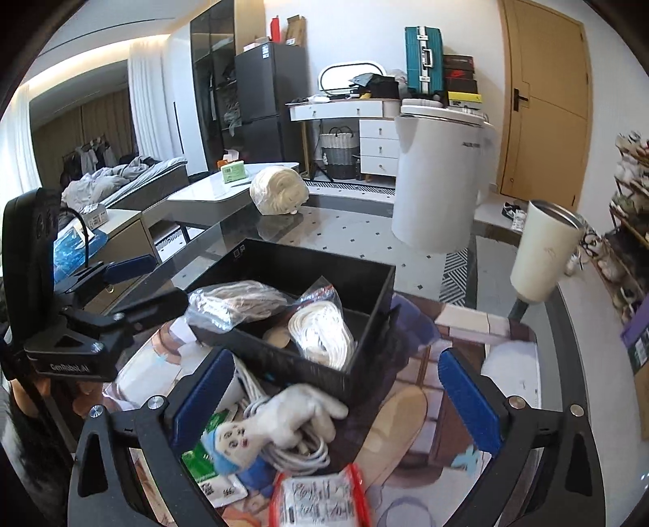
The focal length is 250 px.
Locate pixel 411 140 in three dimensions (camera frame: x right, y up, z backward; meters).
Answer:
(0.105, 0.197, -0.297)

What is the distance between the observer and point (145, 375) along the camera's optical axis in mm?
206

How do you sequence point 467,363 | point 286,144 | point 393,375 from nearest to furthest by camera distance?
point 467,363 → point 393,375 → point 286,144

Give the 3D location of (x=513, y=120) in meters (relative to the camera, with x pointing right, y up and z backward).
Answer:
(1.529, 1.394, -1.400)

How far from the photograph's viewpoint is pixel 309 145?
2198 mm

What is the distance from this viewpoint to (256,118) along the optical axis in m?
1.939

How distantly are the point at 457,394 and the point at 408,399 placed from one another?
0.403ft

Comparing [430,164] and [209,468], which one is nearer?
[209,468]

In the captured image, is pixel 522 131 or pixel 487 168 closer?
pixel 487 168

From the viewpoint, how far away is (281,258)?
265 mm

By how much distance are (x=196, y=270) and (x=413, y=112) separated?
0.412 m

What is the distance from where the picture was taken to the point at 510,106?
133.2 cm

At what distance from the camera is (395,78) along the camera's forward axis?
1.463 m

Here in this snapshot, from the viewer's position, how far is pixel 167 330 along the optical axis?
260 mm

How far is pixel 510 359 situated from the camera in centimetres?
20.8

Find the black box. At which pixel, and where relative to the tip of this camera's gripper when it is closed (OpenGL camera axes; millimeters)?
(300, 268), offset (-39, 50, -132)

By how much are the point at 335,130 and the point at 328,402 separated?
8.088ft

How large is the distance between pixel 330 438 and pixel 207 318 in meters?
0.129
